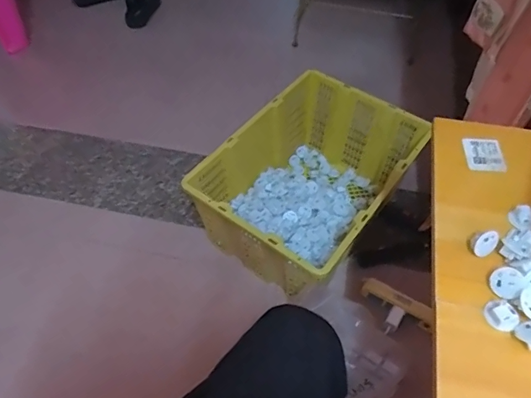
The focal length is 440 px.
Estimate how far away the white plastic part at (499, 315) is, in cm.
45.5
